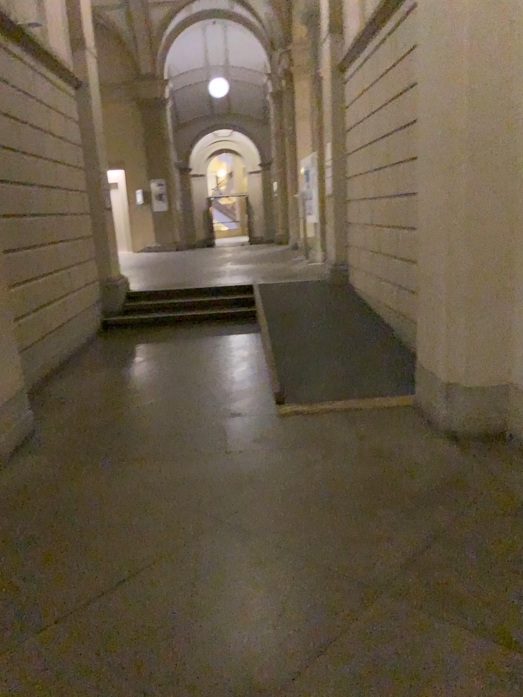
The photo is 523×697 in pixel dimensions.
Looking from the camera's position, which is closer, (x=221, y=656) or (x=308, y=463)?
(x=221, y=656)

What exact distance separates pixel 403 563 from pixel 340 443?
48.9 inches

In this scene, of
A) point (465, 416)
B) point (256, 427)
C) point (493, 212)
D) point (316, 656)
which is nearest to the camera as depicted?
point (316, 656)

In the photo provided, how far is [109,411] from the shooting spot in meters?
4.30

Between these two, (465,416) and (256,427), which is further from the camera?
(256,427)

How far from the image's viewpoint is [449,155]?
124 inches

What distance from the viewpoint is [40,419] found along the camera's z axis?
13.9 feet

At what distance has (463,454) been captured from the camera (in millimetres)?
3221

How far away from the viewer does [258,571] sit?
7.50 ft

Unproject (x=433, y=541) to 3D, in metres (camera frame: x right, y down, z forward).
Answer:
(0.72, 0.83, 2.39)

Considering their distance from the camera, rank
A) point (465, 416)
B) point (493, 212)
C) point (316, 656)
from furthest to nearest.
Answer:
point (465, 416)
point (493, 212)
point (316, 656)

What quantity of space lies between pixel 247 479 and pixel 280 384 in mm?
1359

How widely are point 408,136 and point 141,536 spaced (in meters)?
3.68

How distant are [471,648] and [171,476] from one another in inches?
70.4

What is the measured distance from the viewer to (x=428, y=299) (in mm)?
3447

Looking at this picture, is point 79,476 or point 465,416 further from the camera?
point 465,416

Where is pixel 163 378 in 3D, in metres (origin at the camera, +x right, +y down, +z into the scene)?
(-0.84, 0.33, 4.99)

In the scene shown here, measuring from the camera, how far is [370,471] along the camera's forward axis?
3090 mm

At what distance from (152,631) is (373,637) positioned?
29.3 inches

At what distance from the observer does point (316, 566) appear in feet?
7.52

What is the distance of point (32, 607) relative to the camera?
2.15 meters

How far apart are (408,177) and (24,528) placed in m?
3.80

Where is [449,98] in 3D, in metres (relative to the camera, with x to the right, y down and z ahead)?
(1.01, -1.30, 3.10)
